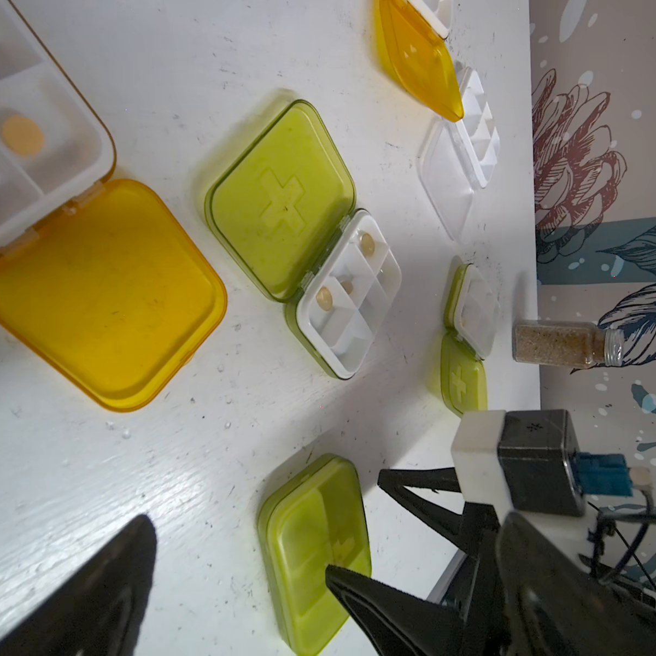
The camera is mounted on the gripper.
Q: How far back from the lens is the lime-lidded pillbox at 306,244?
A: 9.0 inches.
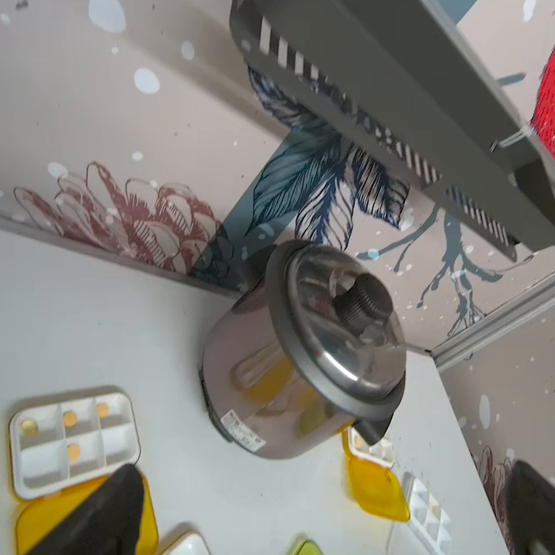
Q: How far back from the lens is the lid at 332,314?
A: 14.7 inches.
